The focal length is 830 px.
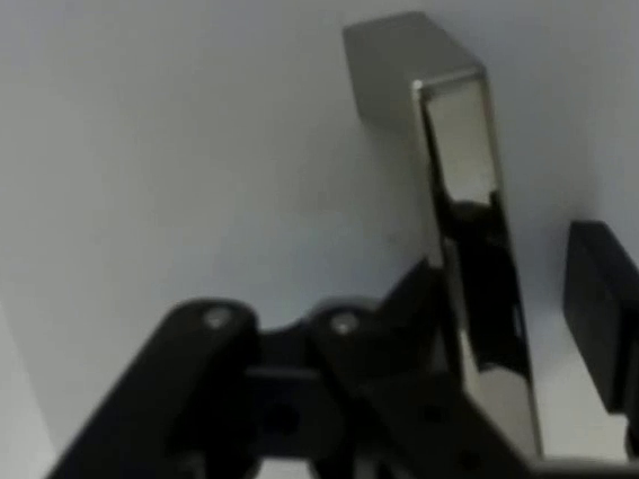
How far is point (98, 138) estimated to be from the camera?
0.145 m

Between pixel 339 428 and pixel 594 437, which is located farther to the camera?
pixel 594 437

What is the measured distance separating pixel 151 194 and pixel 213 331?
0.132 ft

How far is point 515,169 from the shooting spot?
6.37 inches

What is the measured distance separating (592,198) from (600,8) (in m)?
0.039

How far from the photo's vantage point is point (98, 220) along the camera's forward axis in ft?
0.491

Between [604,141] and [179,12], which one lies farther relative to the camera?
[604,141]

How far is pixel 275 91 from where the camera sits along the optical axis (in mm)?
148

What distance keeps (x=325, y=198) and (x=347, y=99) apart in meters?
0.019

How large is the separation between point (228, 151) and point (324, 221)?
23 mm

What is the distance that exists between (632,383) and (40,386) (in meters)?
0.105

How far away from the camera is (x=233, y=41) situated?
0.144m

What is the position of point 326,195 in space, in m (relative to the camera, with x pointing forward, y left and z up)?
(0.156, -0.001, 0.008)

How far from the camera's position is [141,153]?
147mm

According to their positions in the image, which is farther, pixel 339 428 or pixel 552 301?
pixel 552 301

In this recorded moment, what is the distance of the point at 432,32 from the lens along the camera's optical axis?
5.45 inches

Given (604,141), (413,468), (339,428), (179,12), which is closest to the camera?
(413,468)

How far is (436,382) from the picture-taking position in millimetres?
101

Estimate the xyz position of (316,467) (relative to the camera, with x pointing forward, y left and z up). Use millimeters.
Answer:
(126, 0, -34)

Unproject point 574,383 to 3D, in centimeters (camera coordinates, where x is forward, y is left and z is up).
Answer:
(18.1, -5.6, -3.1)

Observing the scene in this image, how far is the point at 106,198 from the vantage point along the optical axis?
14.9cm

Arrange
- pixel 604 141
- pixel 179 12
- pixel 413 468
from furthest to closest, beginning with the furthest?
pixel 604 141 > pixel 179 12 > pixel 413 468

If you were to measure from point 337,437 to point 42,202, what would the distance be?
0.067 metres
